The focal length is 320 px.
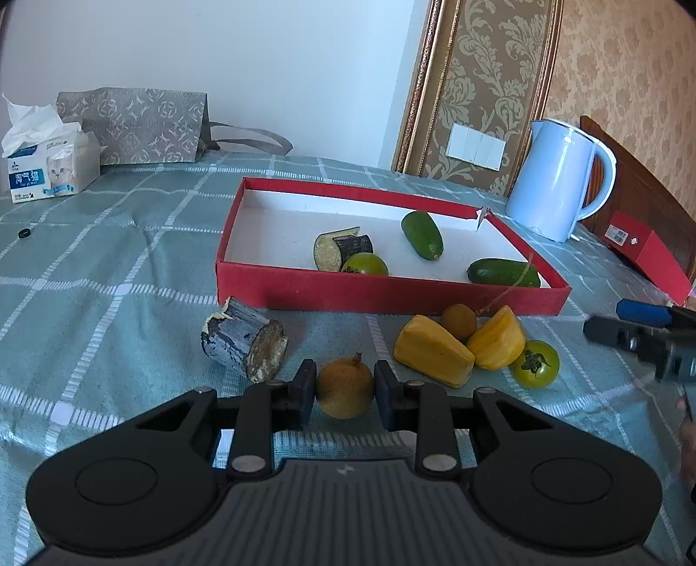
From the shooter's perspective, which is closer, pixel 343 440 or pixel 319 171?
pixel 343 440

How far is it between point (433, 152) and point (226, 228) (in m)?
0.657

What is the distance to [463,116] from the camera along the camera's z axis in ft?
2.256

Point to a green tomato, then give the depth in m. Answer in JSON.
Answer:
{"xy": [364, 264], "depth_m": 0.220}

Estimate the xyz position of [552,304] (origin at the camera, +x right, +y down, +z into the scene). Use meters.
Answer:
(0.199, 0.014, 0.266)

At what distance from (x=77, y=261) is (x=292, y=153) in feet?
2.113

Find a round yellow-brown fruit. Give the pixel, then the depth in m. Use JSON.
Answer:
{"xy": [345, 385], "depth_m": 0.129}

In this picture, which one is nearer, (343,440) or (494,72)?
(343,440)

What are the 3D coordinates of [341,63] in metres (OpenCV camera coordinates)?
(-0.007, -0.546, 0.649)

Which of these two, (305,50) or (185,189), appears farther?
(305,50)

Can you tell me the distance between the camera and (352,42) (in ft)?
2.032

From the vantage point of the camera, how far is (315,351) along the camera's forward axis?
189 millimetres

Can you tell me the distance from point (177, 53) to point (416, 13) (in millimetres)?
587

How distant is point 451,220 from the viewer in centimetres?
40.6

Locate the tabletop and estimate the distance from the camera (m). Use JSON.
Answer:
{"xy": [109, 314], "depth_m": 0.170}

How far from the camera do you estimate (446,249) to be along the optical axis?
1.147 ft

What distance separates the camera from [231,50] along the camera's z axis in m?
0.579

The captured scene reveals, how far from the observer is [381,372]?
0.412ft

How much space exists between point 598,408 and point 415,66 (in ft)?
2.407

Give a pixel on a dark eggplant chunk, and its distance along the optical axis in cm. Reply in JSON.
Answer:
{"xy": [244, 342], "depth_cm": 14.3}

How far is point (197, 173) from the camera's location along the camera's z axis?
42.2 centimetres

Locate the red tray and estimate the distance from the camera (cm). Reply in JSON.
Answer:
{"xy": [392, 294], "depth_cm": 21.8}

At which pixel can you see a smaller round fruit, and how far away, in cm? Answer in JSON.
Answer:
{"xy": [460, 321], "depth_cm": 21.1}
